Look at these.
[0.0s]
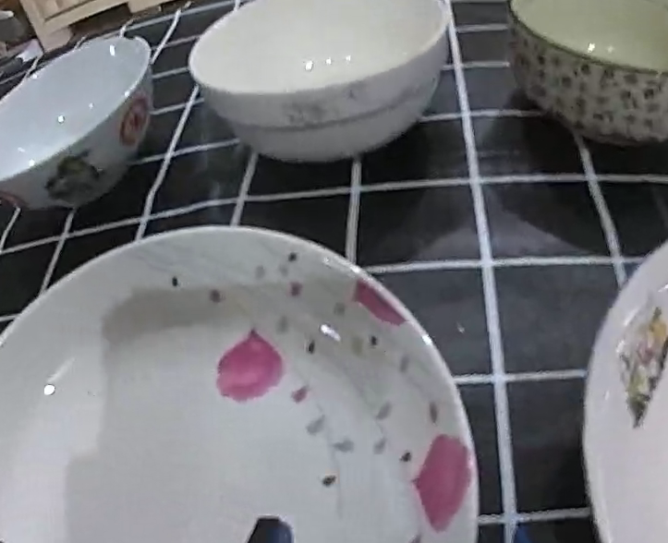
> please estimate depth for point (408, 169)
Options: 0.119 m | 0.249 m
0.249 m
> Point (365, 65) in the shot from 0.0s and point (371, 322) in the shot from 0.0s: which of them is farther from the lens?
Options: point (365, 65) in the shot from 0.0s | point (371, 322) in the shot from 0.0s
point (365, 65) in the shot from 0.0s
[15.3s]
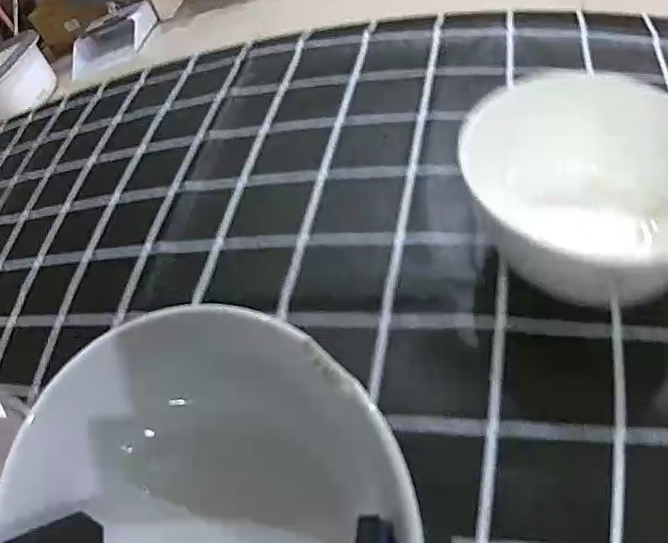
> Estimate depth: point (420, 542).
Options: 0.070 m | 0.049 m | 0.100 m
0.100 m
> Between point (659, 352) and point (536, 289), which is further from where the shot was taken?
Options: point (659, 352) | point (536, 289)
point (536, 289)
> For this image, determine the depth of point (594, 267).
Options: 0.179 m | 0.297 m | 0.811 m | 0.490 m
0.179 m
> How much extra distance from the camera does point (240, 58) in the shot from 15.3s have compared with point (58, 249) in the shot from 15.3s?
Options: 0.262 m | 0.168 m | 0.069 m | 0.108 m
0.069 m
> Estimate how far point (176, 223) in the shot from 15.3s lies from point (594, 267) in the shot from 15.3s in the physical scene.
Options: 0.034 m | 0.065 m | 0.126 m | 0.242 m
0.242 m
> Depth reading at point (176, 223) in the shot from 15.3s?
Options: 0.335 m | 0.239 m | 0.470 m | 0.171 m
0.335 m
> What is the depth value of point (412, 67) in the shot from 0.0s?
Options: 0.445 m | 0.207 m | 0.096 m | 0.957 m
0.207 m
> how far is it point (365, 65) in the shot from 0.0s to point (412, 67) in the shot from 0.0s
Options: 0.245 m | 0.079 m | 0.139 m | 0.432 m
0.079 m
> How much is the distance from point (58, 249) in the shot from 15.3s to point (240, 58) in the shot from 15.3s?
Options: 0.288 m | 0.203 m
0.203 m
